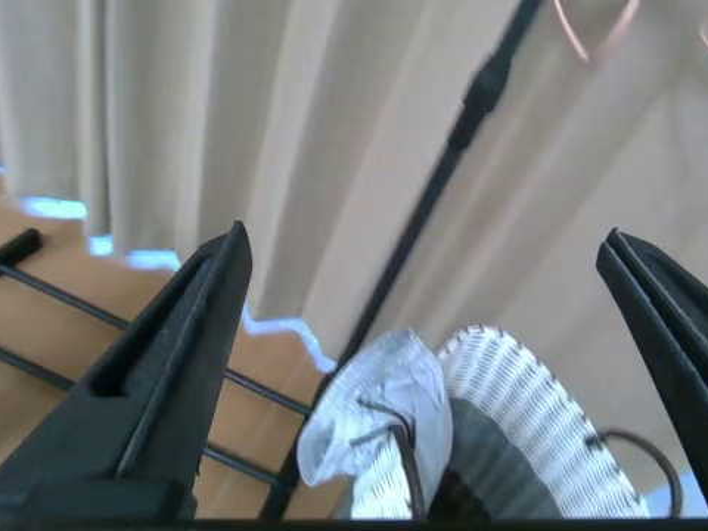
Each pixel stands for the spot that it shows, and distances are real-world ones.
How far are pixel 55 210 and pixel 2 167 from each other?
15.1 centimetres

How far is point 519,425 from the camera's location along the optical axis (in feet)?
2.378

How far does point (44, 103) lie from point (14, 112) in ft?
0.247

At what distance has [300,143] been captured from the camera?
33.37 inches

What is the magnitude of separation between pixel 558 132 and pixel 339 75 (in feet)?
1.117

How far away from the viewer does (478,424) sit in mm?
798

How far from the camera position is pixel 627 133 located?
66.4 centimetres

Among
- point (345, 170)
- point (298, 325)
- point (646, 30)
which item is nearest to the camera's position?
point (646, 30)

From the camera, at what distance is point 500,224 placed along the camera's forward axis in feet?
2.651

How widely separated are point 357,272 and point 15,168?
726 millimetres

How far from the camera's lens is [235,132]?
83.3cm

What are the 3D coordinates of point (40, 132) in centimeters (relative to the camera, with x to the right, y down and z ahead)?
(-58.1, -24.9, 94.2)

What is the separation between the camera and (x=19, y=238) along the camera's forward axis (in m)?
1.042

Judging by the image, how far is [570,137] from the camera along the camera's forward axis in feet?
2.264

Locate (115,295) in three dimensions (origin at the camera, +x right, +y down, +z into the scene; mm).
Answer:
(-484, 62, 1024)

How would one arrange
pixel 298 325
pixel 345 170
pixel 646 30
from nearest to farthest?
pixel 646 30
pixel 345 170
pixel 298 325

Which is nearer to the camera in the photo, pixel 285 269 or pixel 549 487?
pixel 549 487

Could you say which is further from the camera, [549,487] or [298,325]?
[298,325]

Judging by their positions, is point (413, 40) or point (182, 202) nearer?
point (413, 40)

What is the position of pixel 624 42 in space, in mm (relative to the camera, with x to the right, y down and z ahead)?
(352, -291, 595)

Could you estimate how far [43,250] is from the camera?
3.440 ft

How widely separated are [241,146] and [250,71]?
0.458 ft

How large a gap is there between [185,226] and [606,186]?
82.1 centimetres
